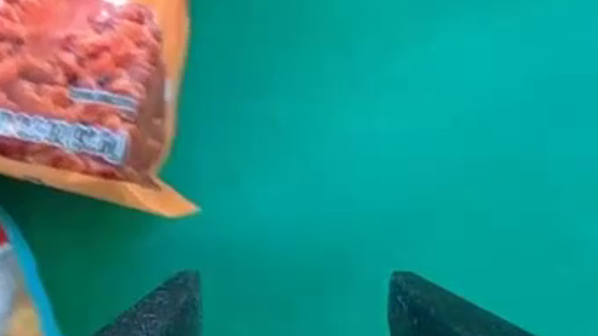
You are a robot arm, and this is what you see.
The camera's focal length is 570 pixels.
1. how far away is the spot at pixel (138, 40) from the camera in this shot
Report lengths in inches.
5.1 in.
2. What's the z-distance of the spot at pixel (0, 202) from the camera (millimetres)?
150 mm.
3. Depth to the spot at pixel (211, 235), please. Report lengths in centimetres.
16.8 cm.
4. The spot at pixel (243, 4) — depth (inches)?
7.1 in.
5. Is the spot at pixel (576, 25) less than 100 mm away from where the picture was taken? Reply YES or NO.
NO.
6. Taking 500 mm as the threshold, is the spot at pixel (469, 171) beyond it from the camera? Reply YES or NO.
NO.
